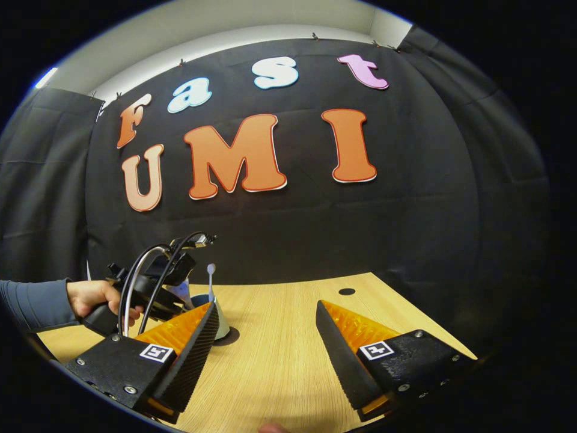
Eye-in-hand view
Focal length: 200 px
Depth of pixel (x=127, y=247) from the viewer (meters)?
about 0.731 m

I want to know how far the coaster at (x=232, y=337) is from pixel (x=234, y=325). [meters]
about 0.059 m

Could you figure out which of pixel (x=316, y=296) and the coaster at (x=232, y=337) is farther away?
pixel (x=316, y=296)

